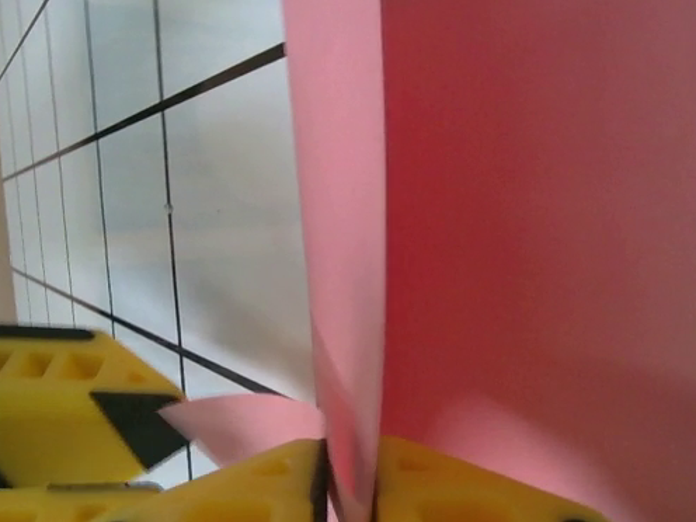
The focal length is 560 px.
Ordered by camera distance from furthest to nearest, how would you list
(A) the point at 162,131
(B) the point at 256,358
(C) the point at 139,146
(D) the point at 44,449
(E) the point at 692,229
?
(C) the point at 139,146 > (A) the point at 162,131 > (B) the point at 256,358 > (D) the point at 44,449 > (E) the point at 692,229

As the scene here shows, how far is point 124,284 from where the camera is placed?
11.10 inches

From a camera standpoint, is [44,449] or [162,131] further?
[162,131]

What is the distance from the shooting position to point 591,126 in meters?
0.085

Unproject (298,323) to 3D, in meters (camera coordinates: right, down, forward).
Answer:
(-0.014, 0.018, 0.156)

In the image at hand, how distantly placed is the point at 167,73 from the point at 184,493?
18.0 cm

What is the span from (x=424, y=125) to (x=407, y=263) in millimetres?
29

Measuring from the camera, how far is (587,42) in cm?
8.5

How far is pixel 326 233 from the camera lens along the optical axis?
0.459 ft

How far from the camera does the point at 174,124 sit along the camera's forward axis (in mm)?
211

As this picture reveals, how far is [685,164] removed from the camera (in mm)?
76

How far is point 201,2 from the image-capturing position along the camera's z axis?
0.601ft

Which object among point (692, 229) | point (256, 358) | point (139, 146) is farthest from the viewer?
point (139, 146)

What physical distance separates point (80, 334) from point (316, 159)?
8.0 cm

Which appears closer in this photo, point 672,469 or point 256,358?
point 672,469

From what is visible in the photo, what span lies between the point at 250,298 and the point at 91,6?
204 millimetres

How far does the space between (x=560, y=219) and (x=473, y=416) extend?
43 mm

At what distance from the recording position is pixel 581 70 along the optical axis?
0.086m

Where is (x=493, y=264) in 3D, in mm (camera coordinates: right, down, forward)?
(26, 1, 102)

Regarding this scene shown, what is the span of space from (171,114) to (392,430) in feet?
0.490

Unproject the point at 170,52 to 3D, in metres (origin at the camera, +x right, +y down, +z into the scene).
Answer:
(-0.067, -0.079, 0.207)

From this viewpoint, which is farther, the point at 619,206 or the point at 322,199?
the point at 322,199

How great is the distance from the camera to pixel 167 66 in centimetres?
21.0
